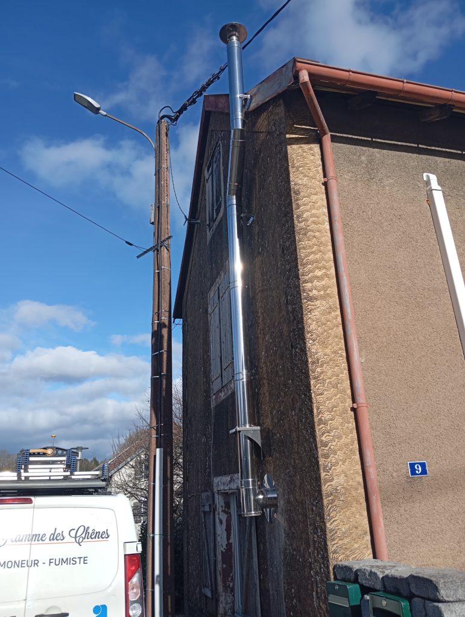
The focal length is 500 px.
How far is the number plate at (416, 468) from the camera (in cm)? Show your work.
Endpoints: (408, 469), (427, 469)
Physical size ≈ 14.3 cm
Size in the image = 427 - 408 = 19 px
Distance = focal length · physical size / size in the image = 500 · 14.3 / 19 = 376.3 cm
